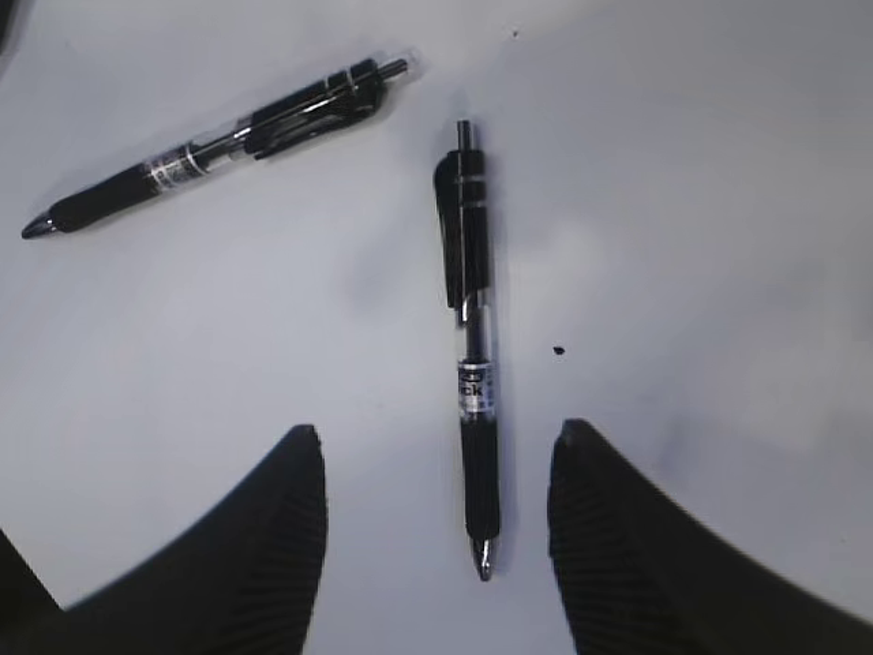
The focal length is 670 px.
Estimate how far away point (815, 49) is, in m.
0.190
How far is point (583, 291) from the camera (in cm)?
20.9
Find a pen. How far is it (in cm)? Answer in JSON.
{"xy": [334, 103], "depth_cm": 20.7}
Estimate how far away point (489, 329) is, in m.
0.212
